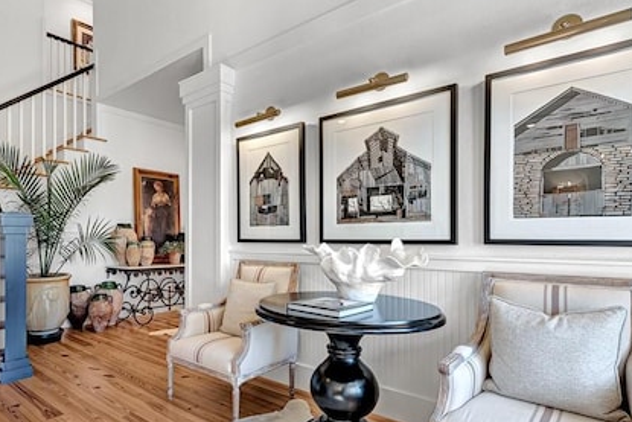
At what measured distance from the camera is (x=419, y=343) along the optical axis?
8.20ft

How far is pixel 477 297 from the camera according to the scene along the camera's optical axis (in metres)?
2.34

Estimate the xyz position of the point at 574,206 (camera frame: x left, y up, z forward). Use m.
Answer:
(-1.16, 0.01, 2.11)

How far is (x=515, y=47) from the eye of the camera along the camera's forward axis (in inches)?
85.8

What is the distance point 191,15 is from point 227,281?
2.44 metres

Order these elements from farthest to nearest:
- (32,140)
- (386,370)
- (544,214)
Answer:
1. (32,140)
2. (386,370)
3. (544,214)

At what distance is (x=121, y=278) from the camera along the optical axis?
200 inches

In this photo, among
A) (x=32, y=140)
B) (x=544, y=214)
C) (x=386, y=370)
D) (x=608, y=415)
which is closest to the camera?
(x=608, y=415)

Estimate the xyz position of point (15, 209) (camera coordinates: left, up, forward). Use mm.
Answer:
(3356, 24, 4147)

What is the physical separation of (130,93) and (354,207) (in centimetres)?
329

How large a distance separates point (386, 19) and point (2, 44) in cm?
540

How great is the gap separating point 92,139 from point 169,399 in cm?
365

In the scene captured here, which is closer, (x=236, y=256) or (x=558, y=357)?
(x=558, y=357)

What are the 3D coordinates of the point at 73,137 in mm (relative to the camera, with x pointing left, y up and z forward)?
(3112, 940, 4929)

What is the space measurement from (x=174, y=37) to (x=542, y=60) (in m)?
3.10

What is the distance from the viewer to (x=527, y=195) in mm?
2220

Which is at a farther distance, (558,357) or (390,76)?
(390,76)

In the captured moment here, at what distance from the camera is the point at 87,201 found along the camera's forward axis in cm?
483

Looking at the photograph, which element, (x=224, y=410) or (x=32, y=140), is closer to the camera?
(x=224, y=410)

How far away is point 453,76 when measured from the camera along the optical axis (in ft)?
8.16

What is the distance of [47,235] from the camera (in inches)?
154

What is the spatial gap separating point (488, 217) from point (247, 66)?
7.12 feet

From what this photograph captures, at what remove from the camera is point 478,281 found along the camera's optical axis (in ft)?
7.70
